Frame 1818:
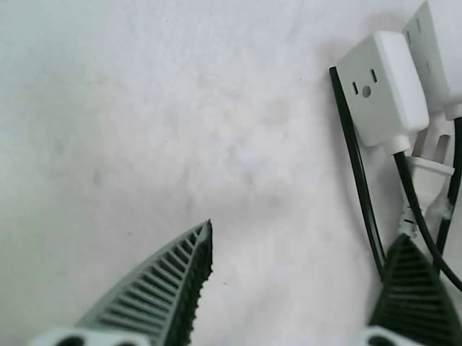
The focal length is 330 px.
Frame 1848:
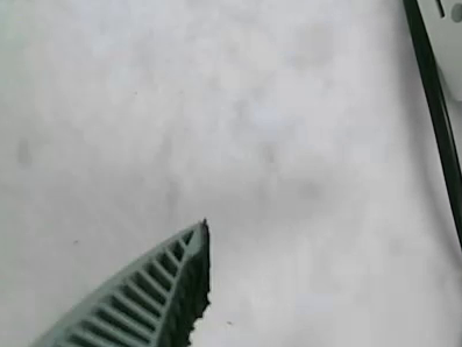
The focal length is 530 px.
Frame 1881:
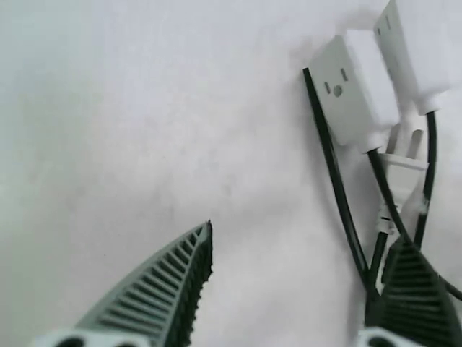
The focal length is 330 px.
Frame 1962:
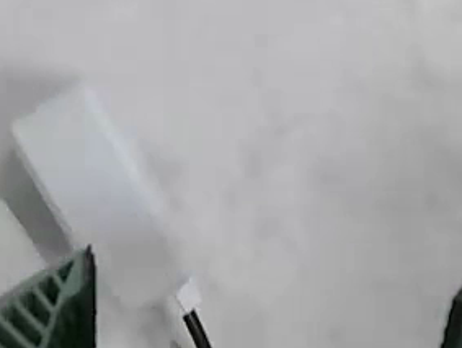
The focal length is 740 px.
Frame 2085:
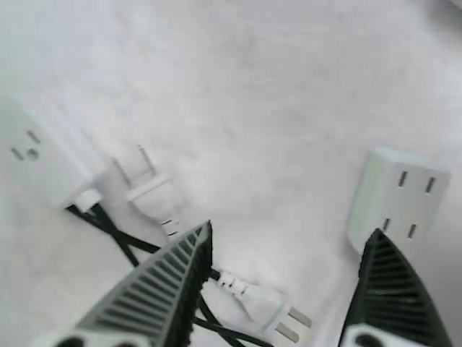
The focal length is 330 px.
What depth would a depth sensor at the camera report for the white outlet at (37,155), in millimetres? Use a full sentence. The range from the camera to the white outlet at (37,155) is 150 mm.
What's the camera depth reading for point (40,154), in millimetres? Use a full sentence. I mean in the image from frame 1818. From the lens, point (40,154) is about 165 mm away.
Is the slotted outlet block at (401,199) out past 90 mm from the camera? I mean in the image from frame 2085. Yes.
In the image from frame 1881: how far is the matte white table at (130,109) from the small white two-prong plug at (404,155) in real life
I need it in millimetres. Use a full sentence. The Euclidean distance from the small white two-prong plug at (404,155) to the matte white table at (130,109) measures 133 mm.
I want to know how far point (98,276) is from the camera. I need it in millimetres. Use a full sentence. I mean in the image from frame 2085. Point (98,276) sits 175 mm from the camera.
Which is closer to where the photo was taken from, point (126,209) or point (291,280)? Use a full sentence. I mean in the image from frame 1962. Of point (291,280) and point (126,209), the one nearer the lens is point (126,209).
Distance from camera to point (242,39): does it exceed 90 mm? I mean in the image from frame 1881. Yes.
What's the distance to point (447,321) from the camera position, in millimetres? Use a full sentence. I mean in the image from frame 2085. Point (447,321) appears at a camera distance of 181 mm.
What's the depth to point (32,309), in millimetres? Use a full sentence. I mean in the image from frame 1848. The camera sees point (32,309) at a depth of 161 mm.
